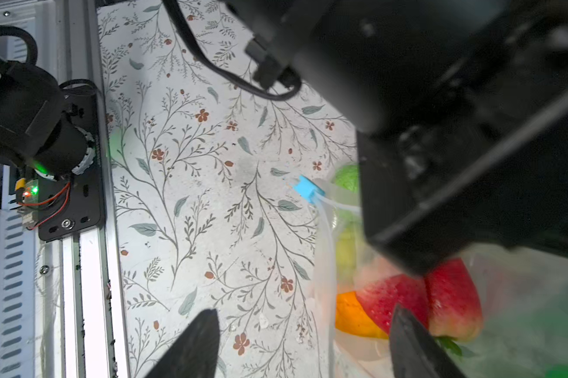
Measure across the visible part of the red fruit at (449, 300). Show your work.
Real size: about 4.4 cm
Endpoints: (428, 302), (479, 298)
Size in the image = sqrt((479 - 428)^2 + (302 - 298)^2) = 51 px
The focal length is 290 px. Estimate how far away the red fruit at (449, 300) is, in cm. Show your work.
Depth = focal length * real size / size in the image = 290 * 4.4 / 51 = 25.0 cm
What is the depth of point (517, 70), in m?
0.057
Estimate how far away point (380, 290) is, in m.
0.234
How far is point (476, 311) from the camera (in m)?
0.245
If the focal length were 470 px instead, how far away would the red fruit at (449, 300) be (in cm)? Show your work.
Depth = focal length * real size / size in the image = 470 * 4.4 / 51 = 40.5 cm
